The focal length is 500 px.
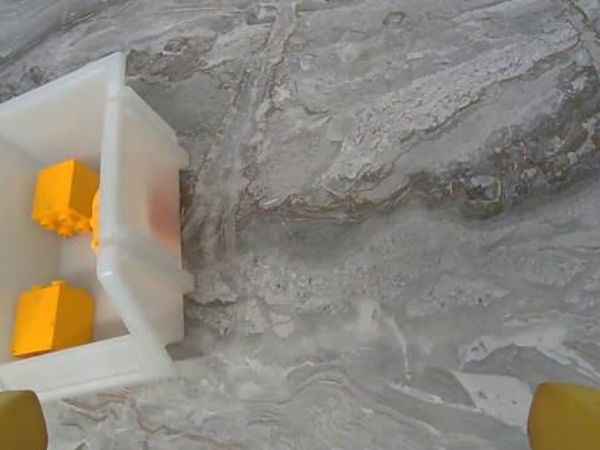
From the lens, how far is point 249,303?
0.279m

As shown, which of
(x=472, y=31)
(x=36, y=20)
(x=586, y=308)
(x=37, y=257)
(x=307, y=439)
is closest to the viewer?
(x=586, y=308)

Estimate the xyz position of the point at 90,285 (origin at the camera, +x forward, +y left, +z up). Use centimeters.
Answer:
(32.2, 13.9, -4.0)

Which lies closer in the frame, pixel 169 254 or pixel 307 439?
pixel 307 439

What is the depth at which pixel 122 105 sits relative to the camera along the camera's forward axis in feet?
0.881

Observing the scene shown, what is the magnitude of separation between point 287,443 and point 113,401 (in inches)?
4.44

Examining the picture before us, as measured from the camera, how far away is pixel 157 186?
29.2 centimetres

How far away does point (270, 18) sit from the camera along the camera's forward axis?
1.196 ft

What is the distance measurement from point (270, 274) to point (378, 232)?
0.213 feet

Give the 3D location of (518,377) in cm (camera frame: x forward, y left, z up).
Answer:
(21.8, -9.5, -6.6)

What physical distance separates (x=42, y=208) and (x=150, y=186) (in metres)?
0.093

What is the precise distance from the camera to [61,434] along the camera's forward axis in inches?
11.43

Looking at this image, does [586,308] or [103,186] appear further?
[103,186]

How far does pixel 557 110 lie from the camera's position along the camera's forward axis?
0.848 ft

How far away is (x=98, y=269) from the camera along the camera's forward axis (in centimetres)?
22.5

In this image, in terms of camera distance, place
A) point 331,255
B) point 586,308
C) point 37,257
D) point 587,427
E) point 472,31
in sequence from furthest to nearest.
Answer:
point 37,257 > point 472,31 > point 331,255 > point 586,308 > point 587,427

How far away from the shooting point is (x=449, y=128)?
276 millimetres

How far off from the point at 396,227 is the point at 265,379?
10.6 cm

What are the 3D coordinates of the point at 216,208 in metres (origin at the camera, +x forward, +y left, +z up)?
(0.314, 0.053, 0.011)

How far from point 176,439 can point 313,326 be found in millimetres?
96

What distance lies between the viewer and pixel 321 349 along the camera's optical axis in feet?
0.834

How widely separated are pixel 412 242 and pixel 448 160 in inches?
1.98

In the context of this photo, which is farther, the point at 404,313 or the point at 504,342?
the point at 404,313
